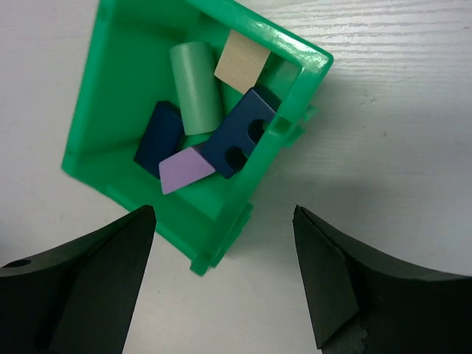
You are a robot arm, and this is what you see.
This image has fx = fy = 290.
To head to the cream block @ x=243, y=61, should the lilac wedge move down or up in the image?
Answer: up
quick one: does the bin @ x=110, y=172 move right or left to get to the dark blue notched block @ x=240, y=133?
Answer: right
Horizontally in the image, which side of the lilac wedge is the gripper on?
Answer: right
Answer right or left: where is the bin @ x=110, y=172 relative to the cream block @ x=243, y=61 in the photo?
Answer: left
